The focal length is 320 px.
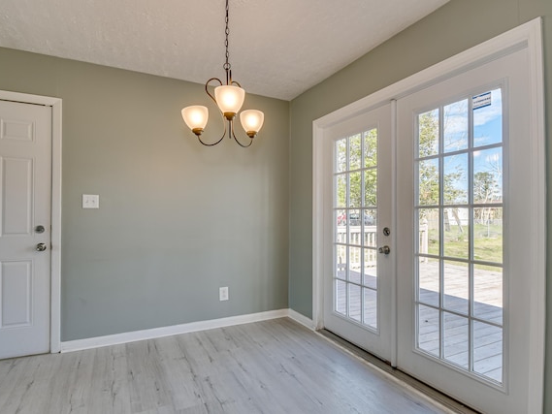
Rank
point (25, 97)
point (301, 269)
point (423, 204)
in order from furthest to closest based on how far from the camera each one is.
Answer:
point (301, 269) → point (25, 97) → point (423, 204)

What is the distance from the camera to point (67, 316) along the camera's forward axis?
8.96 feet

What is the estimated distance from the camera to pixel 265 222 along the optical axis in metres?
3.54

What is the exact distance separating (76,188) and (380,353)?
2.86 m

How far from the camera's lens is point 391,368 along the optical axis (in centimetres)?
235

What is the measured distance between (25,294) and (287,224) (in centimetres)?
246

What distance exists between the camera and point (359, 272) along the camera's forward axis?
276 cm

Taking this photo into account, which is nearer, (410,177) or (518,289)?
(518,289)

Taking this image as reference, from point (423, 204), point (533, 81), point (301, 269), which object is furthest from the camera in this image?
point (301, 269)

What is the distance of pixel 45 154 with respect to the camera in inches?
106

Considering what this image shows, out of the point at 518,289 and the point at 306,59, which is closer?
the point at 518,289

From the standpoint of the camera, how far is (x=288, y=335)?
9.98ft

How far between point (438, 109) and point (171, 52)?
2.07 meters

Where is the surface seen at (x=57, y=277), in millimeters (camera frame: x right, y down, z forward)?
(-1815, 590, 2688)

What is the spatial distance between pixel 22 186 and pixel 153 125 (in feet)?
3.79

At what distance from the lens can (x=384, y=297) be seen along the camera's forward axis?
97.0 inches

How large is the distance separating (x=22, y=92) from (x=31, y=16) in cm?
71

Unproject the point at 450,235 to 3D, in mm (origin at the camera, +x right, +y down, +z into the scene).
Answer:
(1099, 177, 1996)

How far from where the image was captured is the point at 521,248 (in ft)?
5.32

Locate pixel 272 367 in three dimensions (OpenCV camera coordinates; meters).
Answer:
(-0.03, 1.22, 2.43)

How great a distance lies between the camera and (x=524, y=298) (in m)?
1.61

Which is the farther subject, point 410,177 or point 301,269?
point 301,269

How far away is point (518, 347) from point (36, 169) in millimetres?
3536
